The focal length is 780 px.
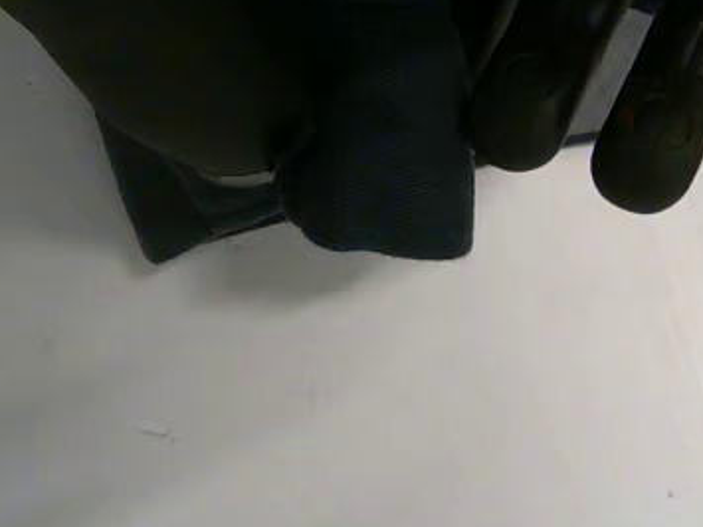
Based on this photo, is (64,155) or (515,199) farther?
(515,199)

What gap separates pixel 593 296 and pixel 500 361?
4.3 cm

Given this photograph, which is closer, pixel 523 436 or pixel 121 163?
pixel 121 163

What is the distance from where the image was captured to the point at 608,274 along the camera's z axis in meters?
0.23

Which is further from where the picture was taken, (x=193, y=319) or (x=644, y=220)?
(x=644, y=220)

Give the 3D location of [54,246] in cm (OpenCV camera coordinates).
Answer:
(-5.2, -0.3, 14.1)

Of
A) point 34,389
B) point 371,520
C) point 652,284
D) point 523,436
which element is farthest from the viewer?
point 652,284

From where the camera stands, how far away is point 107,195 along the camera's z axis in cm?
14.8

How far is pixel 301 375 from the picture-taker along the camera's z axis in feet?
0.55

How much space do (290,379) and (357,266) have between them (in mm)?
30

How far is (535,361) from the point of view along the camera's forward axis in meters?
0.21

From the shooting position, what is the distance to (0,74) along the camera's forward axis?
0.14 m

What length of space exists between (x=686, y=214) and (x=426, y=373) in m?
0.12

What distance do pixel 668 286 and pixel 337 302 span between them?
0.418ft

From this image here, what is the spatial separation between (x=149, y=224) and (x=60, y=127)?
24mm

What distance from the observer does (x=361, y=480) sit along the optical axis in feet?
0.57

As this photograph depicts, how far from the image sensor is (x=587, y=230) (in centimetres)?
22.5

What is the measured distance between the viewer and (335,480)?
16.9 cm

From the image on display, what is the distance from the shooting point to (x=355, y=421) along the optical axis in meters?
0.17

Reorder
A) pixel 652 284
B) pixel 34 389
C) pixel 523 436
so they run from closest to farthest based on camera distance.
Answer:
1. pixel 34 389
2. pixel 523 436
3. pixel 652 284

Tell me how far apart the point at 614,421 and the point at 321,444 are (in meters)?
0.10

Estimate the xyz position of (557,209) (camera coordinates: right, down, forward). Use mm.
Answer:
(59, -16, 219)

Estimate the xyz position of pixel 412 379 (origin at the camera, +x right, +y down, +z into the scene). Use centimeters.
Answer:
(1.4, 2.7, 18.4)
